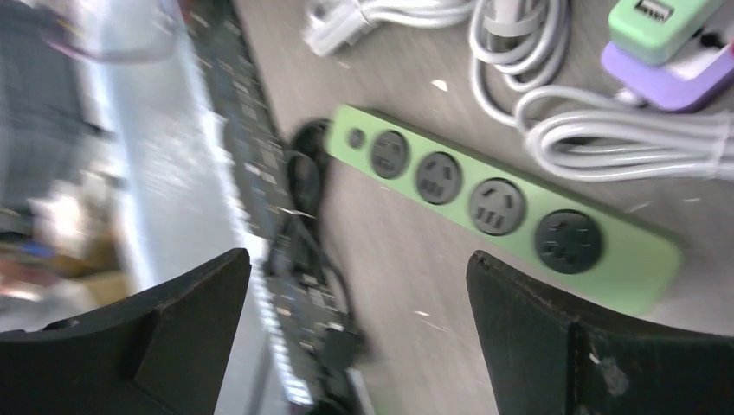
1. Printing this photo line by line beginning at the top, would the green socket strip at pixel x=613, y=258 start printing later than the teal USB adapter?
yes
2. Suppose the picture were reflected as in a mirror. Where would the green socket strip sit relative to the gripper, right or left?
left
